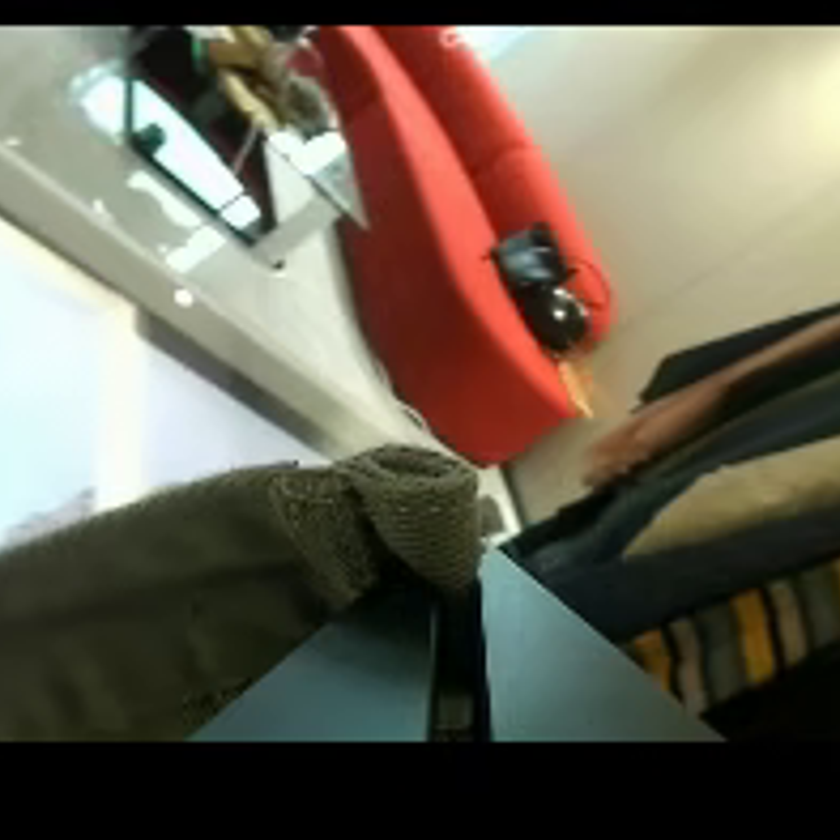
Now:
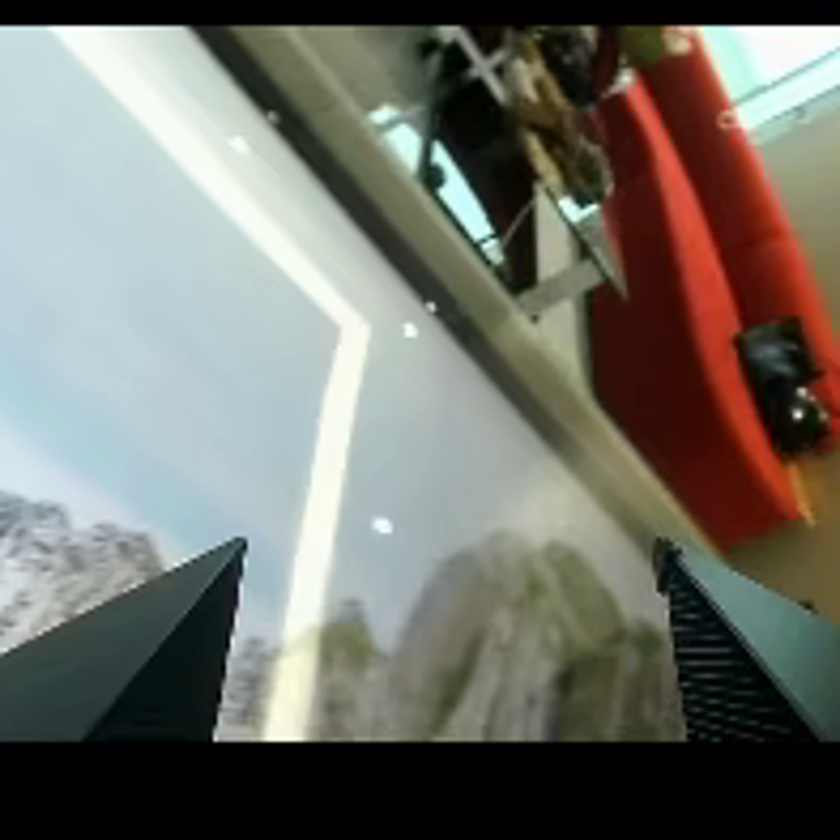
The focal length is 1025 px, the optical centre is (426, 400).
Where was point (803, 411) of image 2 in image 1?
[564, 310]
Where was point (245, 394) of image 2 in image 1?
out of view
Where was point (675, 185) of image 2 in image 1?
[411, 109]
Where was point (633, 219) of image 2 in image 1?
[372, 149]
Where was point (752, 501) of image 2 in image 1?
[526, 402]
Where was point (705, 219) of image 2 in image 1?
[448, 139]
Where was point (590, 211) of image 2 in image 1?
[315, 146]
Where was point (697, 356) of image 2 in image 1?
[449, 272]
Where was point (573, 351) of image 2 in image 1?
[328, 282]
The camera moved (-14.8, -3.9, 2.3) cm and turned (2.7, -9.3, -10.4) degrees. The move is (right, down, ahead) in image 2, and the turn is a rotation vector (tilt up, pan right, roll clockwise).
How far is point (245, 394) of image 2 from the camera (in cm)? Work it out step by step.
Match in image 1: out of view, so can't triangulate
Depth by eye ≈ 51.8 cm
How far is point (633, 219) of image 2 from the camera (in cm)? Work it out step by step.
Match in image 1: (372, 149)
Lens distortion: small
Corrected for the turn = (372, 149) rotated by (-2.7, 9.3, 10.4) degrees = (580, 207)
Disparity in x = 580 - 633 = -53 px
Pixels from centre = 580 - 426 = 154 px
Depth = (focal length × move right - pixels from centre × move ahead) / disparity = (1025 × (-14.8) - 154 × 2.3) / (-53) = (-15170 - 354.2) / (-53) = -15524.2 / (-53) = 292.9 cm
